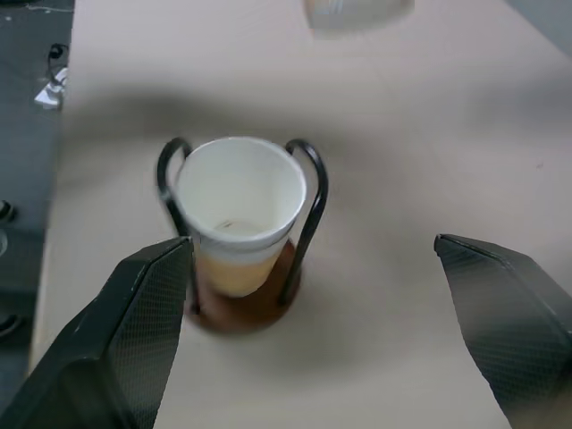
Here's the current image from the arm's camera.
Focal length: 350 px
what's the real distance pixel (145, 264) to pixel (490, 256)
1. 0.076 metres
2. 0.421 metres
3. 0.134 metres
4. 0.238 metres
1
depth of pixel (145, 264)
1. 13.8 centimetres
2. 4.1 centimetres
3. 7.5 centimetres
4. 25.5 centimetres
3
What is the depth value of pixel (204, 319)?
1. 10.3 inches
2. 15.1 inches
1
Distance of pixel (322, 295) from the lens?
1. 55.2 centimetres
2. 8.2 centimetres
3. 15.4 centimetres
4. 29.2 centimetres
4
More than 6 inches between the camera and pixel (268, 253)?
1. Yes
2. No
1
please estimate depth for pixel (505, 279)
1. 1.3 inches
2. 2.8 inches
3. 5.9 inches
2
